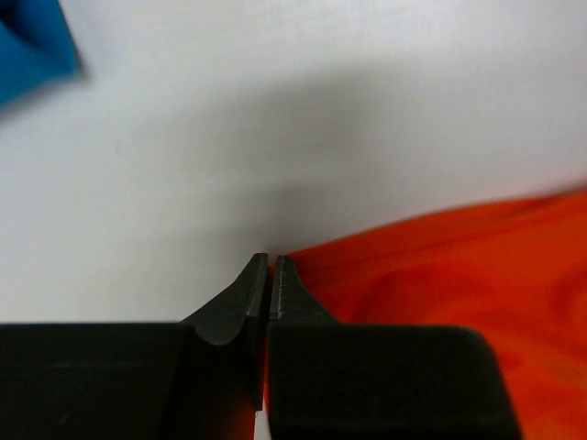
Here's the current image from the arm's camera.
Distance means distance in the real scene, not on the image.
Prompt: What's the straight distance from point (187, 342) over to point (515, 210)? Tell me briefly.
Response: The distance is about 5.0 in.

Prompt: What is the depth value of point (222, 196)? Tell me briefly.
Response: Roughly 5.6 in.

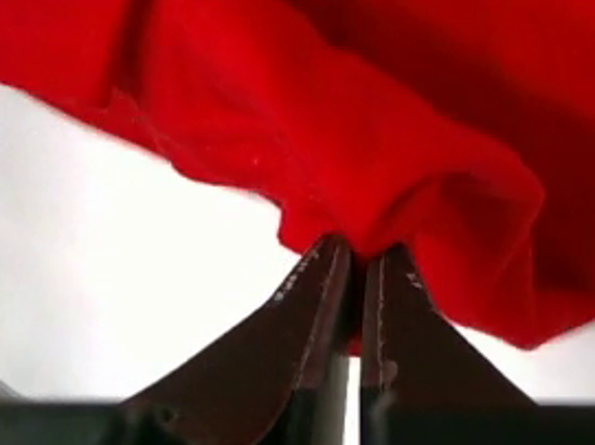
Prompt: What's the straight distance from point (71, 172) over to point (295, 86)? Tell me briefly.
Response: The distance is about 9.2 in.

Prompt: What is the depth value of point (295, 86)? Tell me briefly.
Response: Roughly 7.1 in.

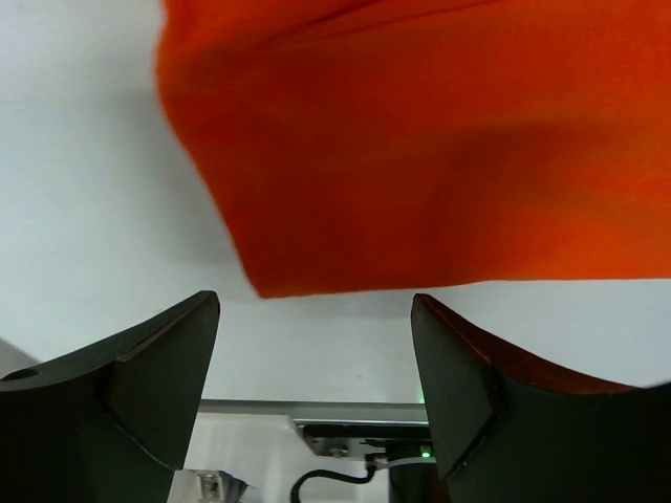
Prompt: What's the straight distance from point (53, 74) over to point (366, 100)? Tell me briefly.
Response: The distance is about 3.2 in.

Prompt: What is the depth value of point (230, 216)? Tell me briefly.
Response: Roughly 5.7 in.

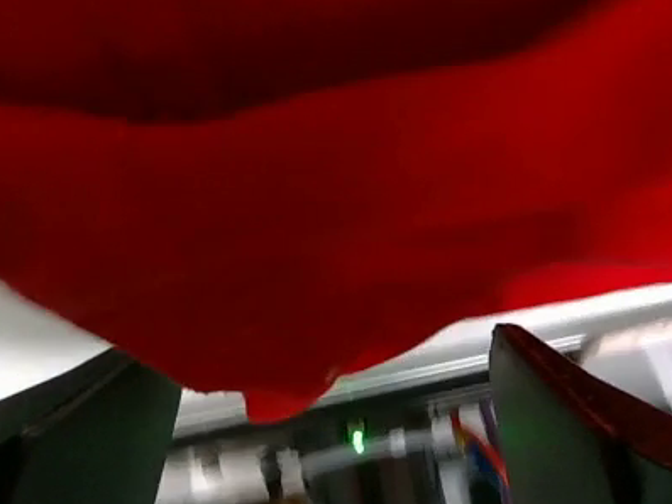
Prompt: What's the straight distance from point (31, 487) over to point (635, 452)? Tell me briefly.
Response: The distance is about 2.9 in.

Prompt: What is the depth value of point (376, 449)? Tell me briefly.
Response: Roughly 10.9 in.

